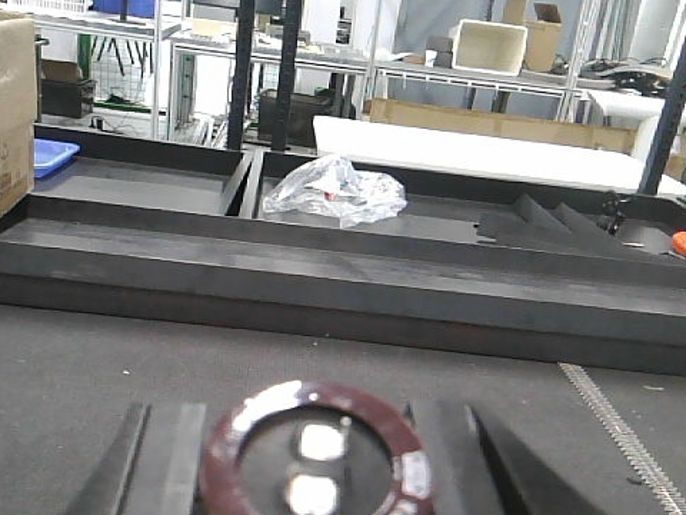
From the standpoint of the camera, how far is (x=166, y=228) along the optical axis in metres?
1.051

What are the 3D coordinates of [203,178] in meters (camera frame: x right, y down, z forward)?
(-0.337, -0.192, 1.688)

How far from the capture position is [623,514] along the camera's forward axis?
0.610 m

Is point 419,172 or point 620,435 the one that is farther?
point 419,172

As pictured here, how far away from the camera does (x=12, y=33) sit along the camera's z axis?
2.839ft

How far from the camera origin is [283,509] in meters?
0.084

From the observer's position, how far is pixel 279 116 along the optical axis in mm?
1781

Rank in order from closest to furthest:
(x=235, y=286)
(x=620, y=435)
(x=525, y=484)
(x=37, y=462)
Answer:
(x=525, y=484) → (x=37, y=462) → (x=620, y=435) → (x=235, y=286)

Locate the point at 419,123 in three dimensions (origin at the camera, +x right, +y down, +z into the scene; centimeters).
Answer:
(36.1, -63.7, 339.2)

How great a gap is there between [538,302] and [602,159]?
5.582ft

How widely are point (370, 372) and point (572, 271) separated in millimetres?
478

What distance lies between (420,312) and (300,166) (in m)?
0.990

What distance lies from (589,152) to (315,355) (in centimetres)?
191.5

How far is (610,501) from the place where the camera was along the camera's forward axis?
0.623 metres

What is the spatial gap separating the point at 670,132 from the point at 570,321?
1285 mm

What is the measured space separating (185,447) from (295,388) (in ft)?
0.057

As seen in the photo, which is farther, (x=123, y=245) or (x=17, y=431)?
(x=123, y=245)

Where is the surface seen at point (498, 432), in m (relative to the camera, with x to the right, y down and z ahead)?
(0.023, 0.026, 0.106)

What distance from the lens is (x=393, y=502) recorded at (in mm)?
85

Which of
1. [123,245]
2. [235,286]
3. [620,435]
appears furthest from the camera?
[123,245]

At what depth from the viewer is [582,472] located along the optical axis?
0.653 metres

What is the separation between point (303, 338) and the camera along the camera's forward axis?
0.809 m

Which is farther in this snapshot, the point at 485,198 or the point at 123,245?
the point at 485,198
